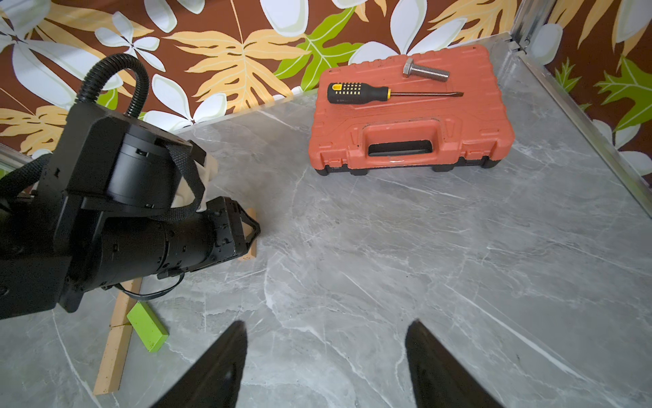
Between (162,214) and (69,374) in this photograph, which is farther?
(69,374)

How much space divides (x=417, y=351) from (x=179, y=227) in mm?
222

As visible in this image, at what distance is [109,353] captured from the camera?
32.1 cm

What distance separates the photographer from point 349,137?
331 mm

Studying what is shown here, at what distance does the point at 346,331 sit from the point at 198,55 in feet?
1.700

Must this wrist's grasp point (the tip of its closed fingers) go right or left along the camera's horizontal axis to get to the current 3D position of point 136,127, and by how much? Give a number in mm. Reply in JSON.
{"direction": "left", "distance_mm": 130}

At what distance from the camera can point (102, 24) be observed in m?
0.388

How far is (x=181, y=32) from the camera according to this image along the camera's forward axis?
408 mm

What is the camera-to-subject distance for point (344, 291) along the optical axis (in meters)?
0.299

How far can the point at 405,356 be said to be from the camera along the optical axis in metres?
0.255

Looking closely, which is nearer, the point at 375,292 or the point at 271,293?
the point at 375,292

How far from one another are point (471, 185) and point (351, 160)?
17.1 centimetres

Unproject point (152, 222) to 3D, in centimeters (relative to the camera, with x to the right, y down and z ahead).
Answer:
(-14.7, 1.6, 19.6)

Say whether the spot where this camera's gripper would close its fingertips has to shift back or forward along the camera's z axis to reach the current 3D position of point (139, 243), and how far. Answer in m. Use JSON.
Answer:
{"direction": "forward", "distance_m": 0.088}

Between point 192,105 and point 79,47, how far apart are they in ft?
0.615

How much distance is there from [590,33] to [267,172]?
552 millimetres

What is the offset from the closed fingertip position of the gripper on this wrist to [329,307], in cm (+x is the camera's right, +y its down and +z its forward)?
(0.7, 7.5, 19.9)

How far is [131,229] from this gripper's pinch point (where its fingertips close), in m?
0.175

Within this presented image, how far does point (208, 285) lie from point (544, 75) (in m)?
0.622

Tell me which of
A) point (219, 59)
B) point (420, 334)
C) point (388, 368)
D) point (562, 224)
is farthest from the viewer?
point (219, 59)

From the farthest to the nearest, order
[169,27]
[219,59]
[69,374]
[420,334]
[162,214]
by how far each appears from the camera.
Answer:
[219,59] > [169,27] > [69,374] > [162,214] > [420,334]

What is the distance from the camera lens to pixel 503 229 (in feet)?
0.942

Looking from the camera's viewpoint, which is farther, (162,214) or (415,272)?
(415,272)

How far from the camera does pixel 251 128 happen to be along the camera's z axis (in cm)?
48.1

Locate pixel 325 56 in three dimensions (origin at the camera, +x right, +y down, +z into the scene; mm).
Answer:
(2, -278, 467)

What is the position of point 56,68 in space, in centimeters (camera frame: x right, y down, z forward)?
(-51.3, -23.9, 43.6)

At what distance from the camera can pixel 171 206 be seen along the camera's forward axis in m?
0.192
